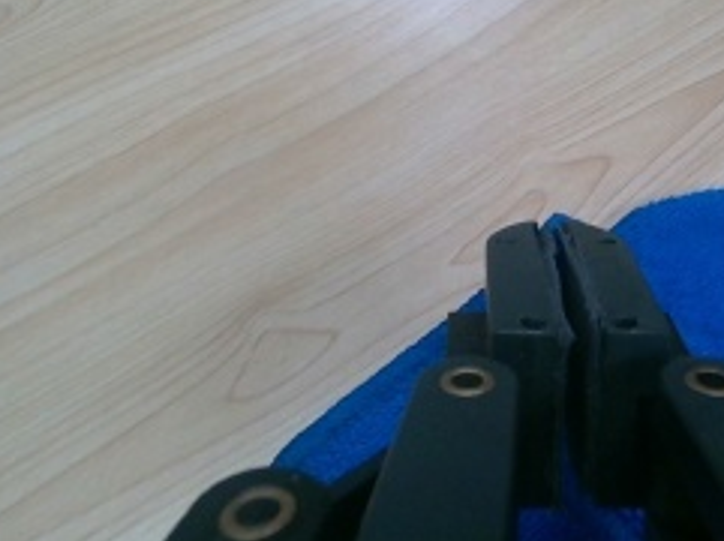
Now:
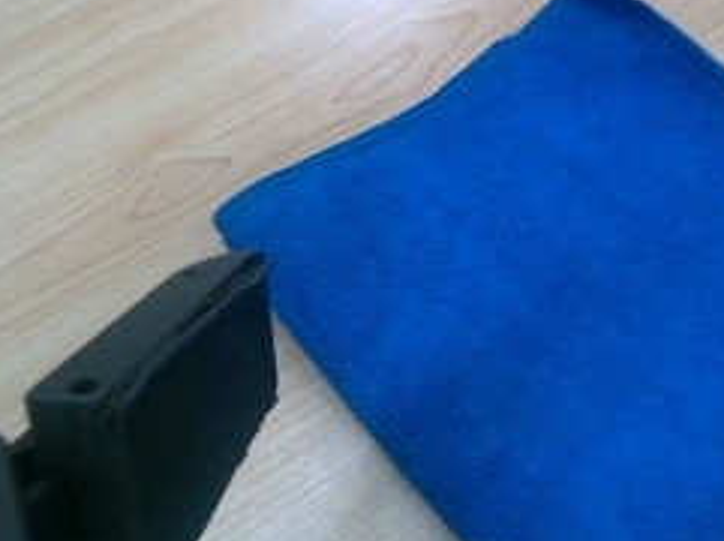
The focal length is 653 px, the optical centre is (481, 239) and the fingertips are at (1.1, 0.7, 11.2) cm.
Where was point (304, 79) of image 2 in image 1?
[419, 232]
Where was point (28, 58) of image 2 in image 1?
[121, 184]
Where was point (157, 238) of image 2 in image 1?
[257, 430]
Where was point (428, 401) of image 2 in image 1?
out of view
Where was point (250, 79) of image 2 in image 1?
[359, 229]
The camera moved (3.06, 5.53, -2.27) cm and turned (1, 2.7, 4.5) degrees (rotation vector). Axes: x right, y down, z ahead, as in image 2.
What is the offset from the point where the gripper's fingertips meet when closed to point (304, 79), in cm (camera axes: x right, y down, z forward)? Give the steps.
In image 1: (419, 232)
Lens distortion: small
Without the rotation = (419, 232) rotated by (-1, -2.7, -4.5) degrees = (388, 250)
Disparity in y = 250 − 79 = 171 px
Pixels from centre = 250 − 239 = 11 px
Depth = (focal length × move down − pixels from centre × move ahead) / disparity = (653 × 5.53 − 11 × (-2.27)) / 171 = (3611.09 − (-24.97)) / 171 = 3636.06 / 171 = 21.3 cm
Right of the camera = (x − centre x) × depth / focal length = (304 − 481) × 21.3 / 653 = -5.8 cm
Down from the camera = (y − centre y) × depth / focal length = (79 − 239) × 21.3 / 653 = -5.2 cm
Offset = (right, down, depth) − fingertips = (-5.8, -5.2, 21.3) − (1.1, 0.7, 11.2) = (-6.9, -5.9, 10.1) cm
Would the fingertips close on that exact spot? no
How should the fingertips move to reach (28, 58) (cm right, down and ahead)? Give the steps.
In image 1: (121, 184)
Lens distortion: small
Without the rotation = (121, 184) rotated by (-1, -2.7, -4.5) degrees = (77, 224)
Disparity in y = 224 − 58 = 166 px
Pixels from centre = 224 − 239 = -15 px
Depth = (focal length × move down − pixels from centre × move ahead) / disparity = (653 × 5.53 − (-15) × (-2.27)) / 166 = (3611.09 − 34.05) / 166 = 3577.04 / 166 = 21.5 cm
Right of the camera ≈ -15.1 cm
Down from the camera ≈ -6.0 cm
Offset = (right, down, depth) − fingertips = (-15.1, -6.0, 21.5) − (1.1, 0.7, 11.2) = (-16.2, -6.7, 10.3) cm
Would the fingertips close on that exact spot? no
